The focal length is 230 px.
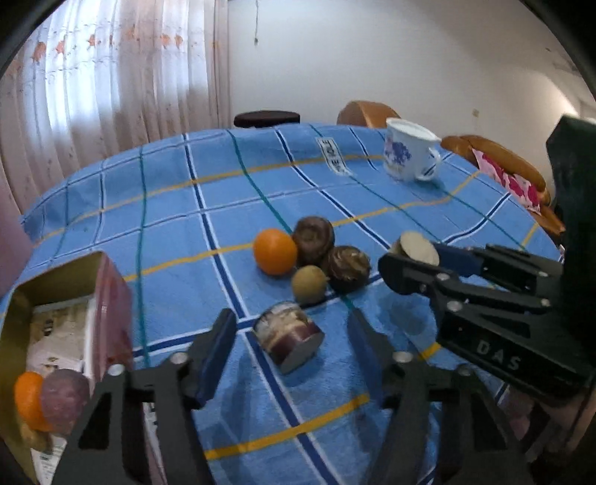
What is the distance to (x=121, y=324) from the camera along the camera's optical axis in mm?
124

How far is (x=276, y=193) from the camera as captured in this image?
0.944 feet

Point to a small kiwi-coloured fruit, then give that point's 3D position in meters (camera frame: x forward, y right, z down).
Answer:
(309,284), at (0.157, 0.013, 0.021)

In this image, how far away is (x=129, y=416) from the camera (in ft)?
0.149

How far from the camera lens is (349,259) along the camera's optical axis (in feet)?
0.563

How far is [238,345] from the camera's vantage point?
140 millimetres

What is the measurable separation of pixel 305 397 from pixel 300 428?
0.068ft

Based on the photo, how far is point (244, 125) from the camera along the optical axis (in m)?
1.731

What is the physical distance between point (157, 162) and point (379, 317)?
357mm

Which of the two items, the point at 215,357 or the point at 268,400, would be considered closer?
the point at 215,357

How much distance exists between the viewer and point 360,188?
31.5cm

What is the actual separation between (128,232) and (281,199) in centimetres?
19.6

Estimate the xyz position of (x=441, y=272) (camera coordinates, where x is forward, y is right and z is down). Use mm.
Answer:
(101, 79, 9)

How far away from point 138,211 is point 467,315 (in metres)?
0.340

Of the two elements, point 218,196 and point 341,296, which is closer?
point 341,296

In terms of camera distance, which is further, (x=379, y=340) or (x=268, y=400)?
(x=268, y=400)

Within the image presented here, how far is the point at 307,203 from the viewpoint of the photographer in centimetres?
27.2

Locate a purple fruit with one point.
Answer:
(63, 397)

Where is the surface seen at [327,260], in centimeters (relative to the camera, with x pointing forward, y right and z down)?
(17.6, 2.8, 0.4)
